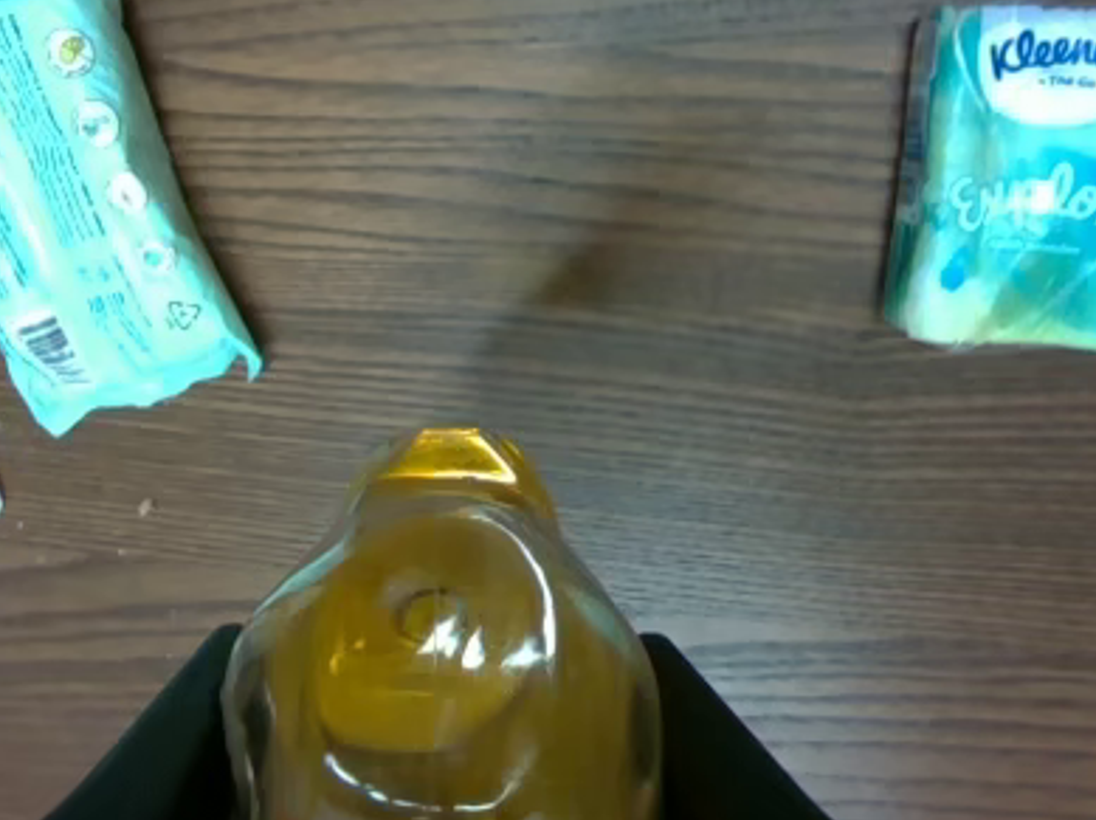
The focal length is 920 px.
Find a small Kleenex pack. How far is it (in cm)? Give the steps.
Pixel: (1043, 176)
Edge pixels: (1017, 346), (1060, 11)
Size in the image = √((1060 − 1017)² + (346 − 11)²) = 338 px
Actual size ≈ 7.3 cm
Distance from the camera = focal length × actual size ÷ size in the image = 920 × 7.3 ÷ 338 = 19.9 cm
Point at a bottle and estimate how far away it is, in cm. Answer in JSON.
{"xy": [435, 646], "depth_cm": 7.3}
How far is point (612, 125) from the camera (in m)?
0.241
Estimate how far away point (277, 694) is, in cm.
7.5
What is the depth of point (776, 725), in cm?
27.7
